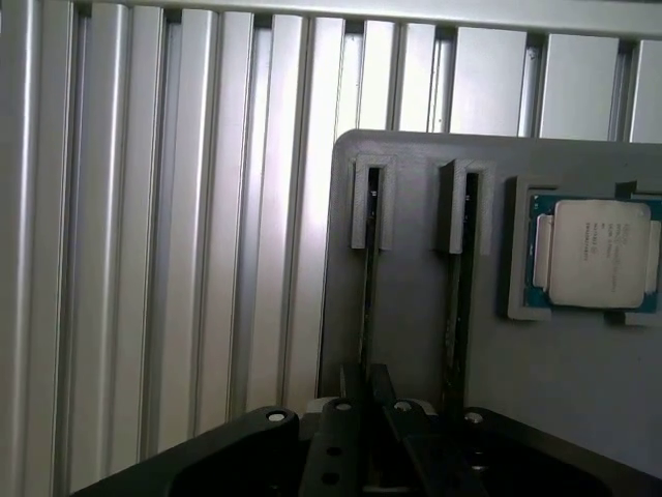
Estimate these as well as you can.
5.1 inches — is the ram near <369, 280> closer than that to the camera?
no
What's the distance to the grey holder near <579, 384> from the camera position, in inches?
about 6.9 inches
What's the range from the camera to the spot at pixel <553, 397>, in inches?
about 6.9 inches
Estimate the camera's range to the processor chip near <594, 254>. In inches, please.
about 6.2 inches
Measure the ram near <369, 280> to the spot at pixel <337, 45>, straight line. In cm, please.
about 10.4 centimetres
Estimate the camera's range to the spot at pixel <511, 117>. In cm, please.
about 17.6 centimetres
